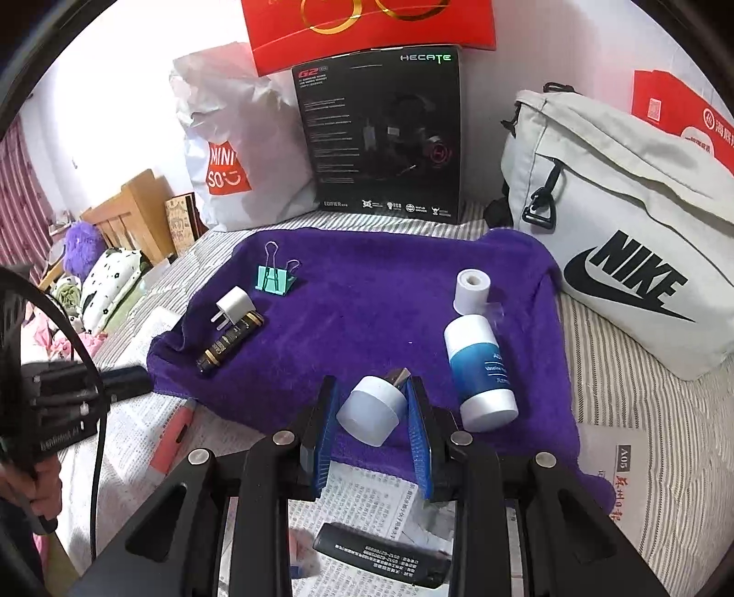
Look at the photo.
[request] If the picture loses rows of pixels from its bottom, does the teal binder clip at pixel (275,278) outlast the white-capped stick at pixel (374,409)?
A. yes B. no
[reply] A.
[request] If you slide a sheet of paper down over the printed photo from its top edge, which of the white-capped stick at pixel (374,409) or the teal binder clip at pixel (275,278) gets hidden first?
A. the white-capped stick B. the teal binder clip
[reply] B.
